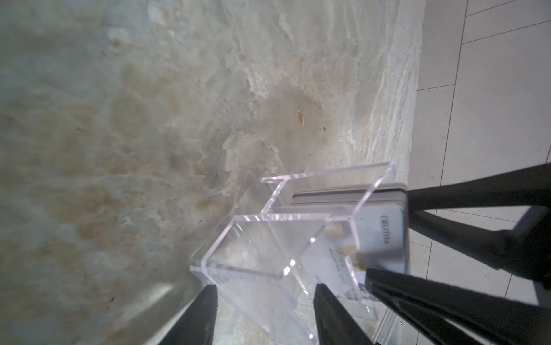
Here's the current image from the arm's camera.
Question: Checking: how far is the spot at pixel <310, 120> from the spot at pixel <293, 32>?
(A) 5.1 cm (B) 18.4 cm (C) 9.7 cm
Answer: (A)

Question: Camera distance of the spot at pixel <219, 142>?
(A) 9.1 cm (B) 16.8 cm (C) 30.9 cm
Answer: (A)

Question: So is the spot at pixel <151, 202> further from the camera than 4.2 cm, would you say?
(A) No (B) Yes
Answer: (B)

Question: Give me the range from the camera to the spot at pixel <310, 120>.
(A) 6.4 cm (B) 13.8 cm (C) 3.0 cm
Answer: (B)

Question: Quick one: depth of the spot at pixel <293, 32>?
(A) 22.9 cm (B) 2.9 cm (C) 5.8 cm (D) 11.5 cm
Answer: (D)

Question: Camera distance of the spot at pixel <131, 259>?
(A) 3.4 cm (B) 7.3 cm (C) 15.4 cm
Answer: (B)

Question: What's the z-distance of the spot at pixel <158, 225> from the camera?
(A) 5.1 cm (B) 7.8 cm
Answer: (B)

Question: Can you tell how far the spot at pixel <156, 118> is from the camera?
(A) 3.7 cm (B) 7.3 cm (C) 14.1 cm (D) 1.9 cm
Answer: (B)

